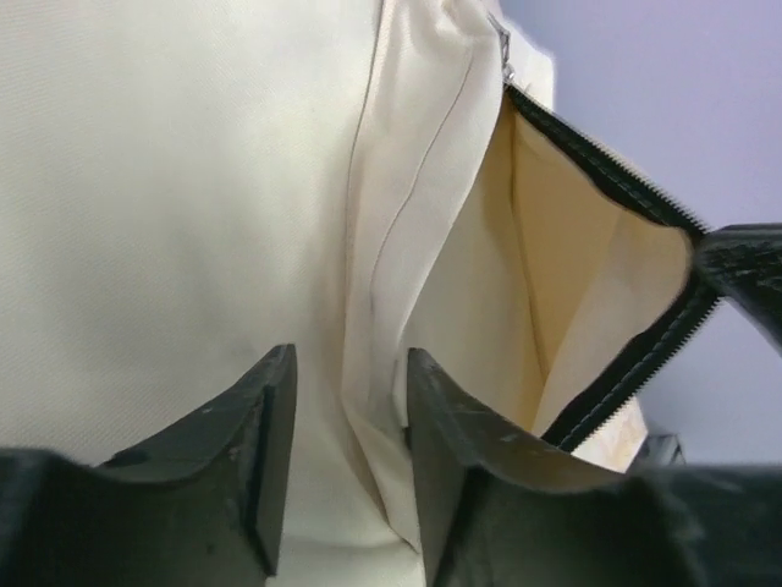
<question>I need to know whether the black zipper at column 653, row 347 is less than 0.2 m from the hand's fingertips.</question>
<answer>yes</answer>
